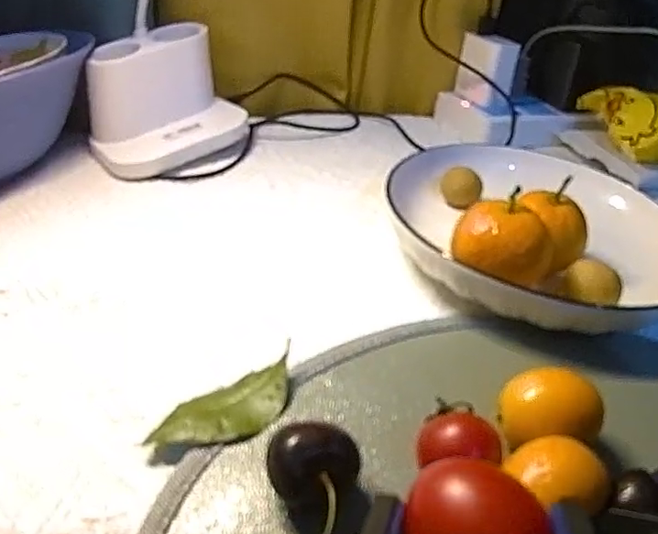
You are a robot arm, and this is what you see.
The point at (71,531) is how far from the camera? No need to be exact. 0.15 m
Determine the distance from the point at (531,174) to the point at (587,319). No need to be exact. 0.16 m
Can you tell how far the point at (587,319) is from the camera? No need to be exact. 0.21 m
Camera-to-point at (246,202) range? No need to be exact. 0.32 m
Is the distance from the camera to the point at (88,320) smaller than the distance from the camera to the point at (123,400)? no
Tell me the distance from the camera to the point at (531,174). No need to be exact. 0.35 m
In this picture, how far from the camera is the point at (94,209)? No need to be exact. 0.31 m
